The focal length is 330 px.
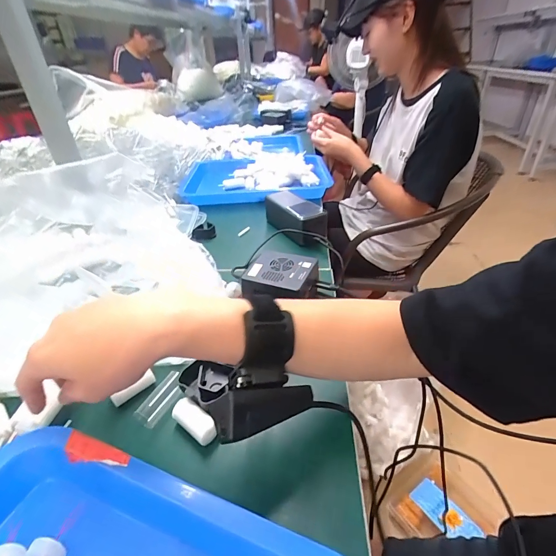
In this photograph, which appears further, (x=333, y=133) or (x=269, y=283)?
(x=333, y=133)

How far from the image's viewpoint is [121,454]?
8.92 inches

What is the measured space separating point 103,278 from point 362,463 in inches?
31.67

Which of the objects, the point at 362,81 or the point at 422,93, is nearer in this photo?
the point at 422,93

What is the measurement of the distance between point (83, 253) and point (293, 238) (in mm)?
302

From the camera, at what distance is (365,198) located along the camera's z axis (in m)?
1.081

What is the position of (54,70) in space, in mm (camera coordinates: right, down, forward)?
(-723, -669, 1074)

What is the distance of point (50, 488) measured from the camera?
0.765 ft

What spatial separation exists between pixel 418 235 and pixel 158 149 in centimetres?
75.9

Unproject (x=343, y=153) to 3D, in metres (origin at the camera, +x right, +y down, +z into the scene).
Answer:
(0.187, -0.357, 0.952)

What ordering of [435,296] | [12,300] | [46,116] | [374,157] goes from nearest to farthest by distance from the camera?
[435,296] → [12,300] → [46,116] → [374,157]

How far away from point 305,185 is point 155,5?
2.880ft

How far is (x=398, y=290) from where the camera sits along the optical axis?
1.029 metres

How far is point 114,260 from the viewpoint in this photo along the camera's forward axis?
44.9cm

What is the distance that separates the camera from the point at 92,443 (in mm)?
232

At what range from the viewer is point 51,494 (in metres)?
0.232

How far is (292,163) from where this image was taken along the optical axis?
79.3 centimetres

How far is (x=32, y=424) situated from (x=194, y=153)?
0.774 meters

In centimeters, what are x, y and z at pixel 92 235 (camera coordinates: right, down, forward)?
(-23.9, -5.5, 42.8)

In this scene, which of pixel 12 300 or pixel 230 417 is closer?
pixel 230 417

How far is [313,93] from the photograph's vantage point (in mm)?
1736

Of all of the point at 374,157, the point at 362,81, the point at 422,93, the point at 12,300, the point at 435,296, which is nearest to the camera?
the point at 435,296

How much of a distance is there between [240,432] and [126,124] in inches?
45.11
